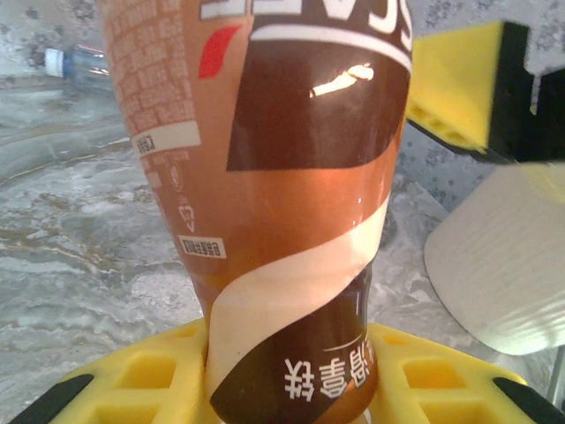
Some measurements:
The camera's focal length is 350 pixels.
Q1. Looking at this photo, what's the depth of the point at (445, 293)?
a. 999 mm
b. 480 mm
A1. b.

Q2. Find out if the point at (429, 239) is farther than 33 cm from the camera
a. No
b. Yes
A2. b.

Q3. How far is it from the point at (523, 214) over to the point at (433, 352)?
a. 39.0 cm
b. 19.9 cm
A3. a.

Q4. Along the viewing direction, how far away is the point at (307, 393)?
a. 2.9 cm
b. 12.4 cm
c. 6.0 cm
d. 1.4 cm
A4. c.

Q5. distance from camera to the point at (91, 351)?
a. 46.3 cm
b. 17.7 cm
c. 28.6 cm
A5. c.

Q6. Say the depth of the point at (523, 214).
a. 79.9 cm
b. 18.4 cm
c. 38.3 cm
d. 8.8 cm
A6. c.

